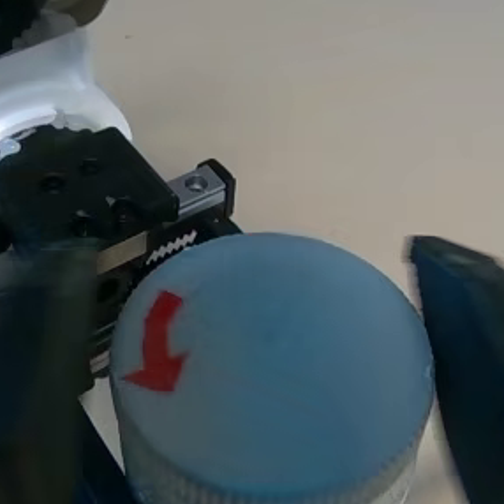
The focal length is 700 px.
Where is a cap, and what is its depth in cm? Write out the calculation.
Pixel: (270, 362)
Opposite edges: (111, 392), (434, 392)
Size in pixels = 434 - 111 = 323 px
True size ≈ 5.0 cm
Distance from the camera = focal length × true size / size in pixels = 700 × 5.0 / 323 = 10.8 cm
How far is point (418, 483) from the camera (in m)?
0.290
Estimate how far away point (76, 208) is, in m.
0.148
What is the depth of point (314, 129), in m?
0.456
